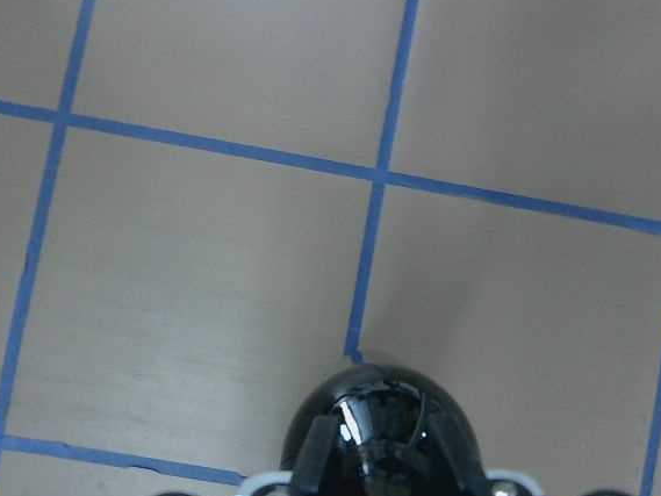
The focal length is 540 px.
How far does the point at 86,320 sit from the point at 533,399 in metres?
0.34

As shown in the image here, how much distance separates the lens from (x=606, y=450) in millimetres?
400

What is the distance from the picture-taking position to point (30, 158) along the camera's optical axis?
402 millimetres

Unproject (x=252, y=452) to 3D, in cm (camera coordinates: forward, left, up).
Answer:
(39.5, 5.7, -15.0)

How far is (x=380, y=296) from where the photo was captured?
0.40m

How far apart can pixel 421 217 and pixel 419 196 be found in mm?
16

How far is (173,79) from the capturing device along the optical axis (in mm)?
407

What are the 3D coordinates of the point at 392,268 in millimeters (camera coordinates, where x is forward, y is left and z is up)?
(403, -46, -16)

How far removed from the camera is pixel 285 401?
397 mm

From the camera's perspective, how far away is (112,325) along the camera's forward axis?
0.40m

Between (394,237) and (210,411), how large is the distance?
18.7 centimetres

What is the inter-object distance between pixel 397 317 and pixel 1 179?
31.1cm

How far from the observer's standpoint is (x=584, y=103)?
1.353 feet

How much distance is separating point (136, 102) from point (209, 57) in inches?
2.53

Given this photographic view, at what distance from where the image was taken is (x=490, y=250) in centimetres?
40.5

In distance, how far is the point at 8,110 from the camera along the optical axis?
1.323 ft

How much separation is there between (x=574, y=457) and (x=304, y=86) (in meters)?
0.35

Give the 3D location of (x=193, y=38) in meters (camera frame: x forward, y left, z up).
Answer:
(0.408, 0.103, 0.158)
